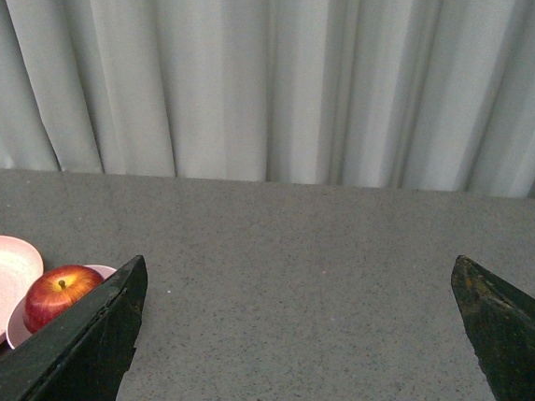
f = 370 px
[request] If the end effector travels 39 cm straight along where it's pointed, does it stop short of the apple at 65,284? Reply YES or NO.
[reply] NO.
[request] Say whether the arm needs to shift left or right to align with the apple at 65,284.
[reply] Left.
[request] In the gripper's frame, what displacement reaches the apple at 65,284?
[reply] Left 20.2 cm, down 20.1 cm, forward 18.8 cm.
